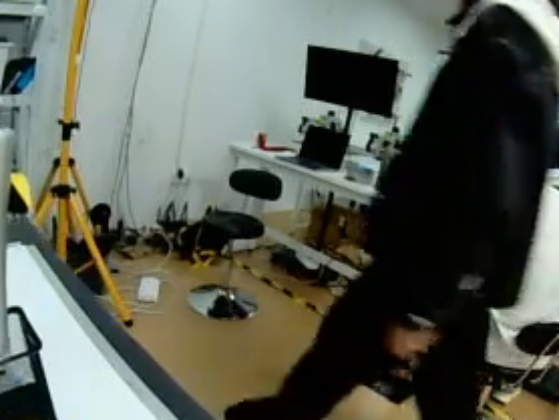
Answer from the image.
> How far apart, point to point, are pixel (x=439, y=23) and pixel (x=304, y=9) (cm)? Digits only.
275.7
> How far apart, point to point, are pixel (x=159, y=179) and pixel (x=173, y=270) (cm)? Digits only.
82.1
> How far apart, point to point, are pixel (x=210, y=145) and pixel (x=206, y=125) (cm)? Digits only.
17.2
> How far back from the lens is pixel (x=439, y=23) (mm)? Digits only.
5266
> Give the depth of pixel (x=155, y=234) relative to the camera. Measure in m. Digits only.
2.799
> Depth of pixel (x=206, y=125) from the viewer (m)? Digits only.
3.199
